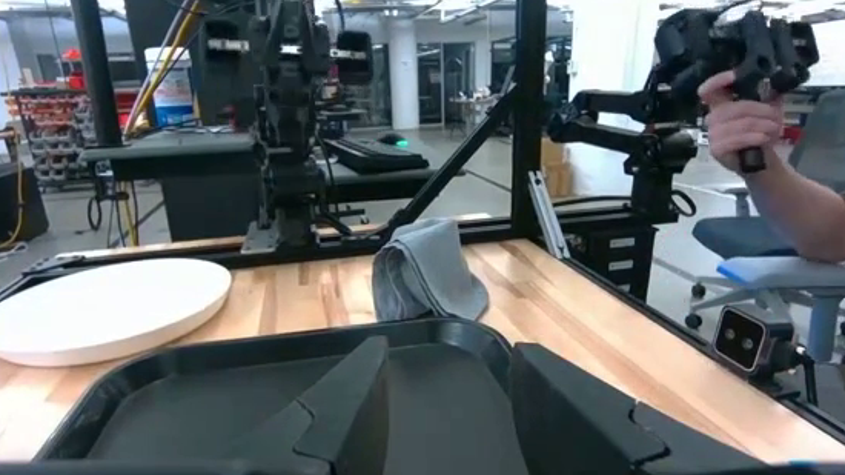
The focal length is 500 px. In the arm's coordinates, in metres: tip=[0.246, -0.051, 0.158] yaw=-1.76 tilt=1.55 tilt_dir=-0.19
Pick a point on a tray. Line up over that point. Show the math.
Tray: at (174, 406)
Where the gripper would land: below the image
Offset right in the image ≈ -0.209 m
Offset up in the image ≈ 0.246 m
Image right, in the arm's axes = (cos(yaw), sin(yaw)) = (cos(-1.76), sin(-1.76)) = (-0.188, -0.982)
Image up, in the arm's axes = (-sin(yaw), cos(yaw)) = (0.982, -0.188)
Move = offset right × image right + offset up × image up = -0.209 × (-0.188, -0.982) + 0.246 × (0.982, -0.188) = (0.281, 0.159) m
Goal = tip + move = (0.246, -0.051) + (0.281, 0.159) = (0.527, 0.108) m
Length of the move = √(0.281² + 0.159²) = 0.323 m
Already lined up (within 0.02 m)? 0.323 ≥ 0.02, so no
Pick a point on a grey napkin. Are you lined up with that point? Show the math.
Grey napkin: at (426, 282)
Where the gripper would land: below the image
Offset right in the image ≈ 0.006 m
Offset up in the image ≈ 0.404 m
Image right, in the arm's axes = (cos(yaw), sin(yaw)) = (cos(-1.76), sin(-1.76)) = (-0.188, -0.982)
Image up, in the arm's axes = (-sin(yaw), cos(yaw)) = (0.982, -0.188)
Move = offset right × image right + offset up × image up = 0.006 × (-0.188, -0.982) + 0.404 × (0.982, -0.188) = (0.396, -0.082) m
Goal = tip + move = (0.246, -0.051) + (0.396, -0.082) = (0.642, -0.133) m
Length of the move = √(0.396² + (-0.082)²) = 0.404 m
Lined up (within 0.02 m)? 0.404 ≥ 0.02, so no
